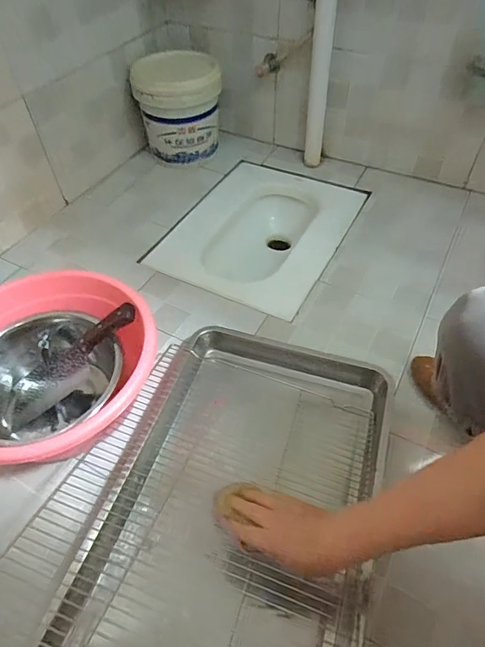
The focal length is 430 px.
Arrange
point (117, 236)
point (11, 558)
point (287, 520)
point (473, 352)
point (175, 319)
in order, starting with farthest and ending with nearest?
point (117, 236)
point (175, 319)
point (11, 558)
point (287, 520)
point (473, 352)

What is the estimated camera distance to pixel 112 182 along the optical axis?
50.20 inches

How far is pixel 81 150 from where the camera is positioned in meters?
1.237

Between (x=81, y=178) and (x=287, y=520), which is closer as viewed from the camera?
(x=287, y=520)

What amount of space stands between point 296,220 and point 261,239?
11.8 centimetres

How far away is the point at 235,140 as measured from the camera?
4.329 ft

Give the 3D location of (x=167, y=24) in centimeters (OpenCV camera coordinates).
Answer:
(-24.9, -99.1, 141.3)

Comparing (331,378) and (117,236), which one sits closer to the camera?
(331,378)

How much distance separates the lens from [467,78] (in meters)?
1.040

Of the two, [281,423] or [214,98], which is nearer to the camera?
[281,423]

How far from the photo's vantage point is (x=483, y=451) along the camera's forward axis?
0.362 m

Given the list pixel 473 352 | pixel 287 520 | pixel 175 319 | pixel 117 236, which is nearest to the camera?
pixel 473 352

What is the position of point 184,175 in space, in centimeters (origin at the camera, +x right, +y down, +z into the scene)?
(-17.8, -45.7, 131.8)

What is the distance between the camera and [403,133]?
1.231m

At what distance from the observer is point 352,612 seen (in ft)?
1.975

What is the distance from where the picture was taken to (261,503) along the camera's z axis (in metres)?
0.529

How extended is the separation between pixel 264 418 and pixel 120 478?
0.266 m

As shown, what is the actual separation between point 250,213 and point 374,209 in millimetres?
348

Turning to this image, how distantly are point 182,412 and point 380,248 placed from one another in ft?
2.174

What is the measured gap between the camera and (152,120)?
123.1cm

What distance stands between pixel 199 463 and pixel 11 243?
745 millimetres

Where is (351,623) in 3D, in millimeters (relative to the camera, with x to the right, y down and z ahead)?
(150, 414, 587)

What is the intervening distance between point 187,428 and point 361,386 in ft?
1.070
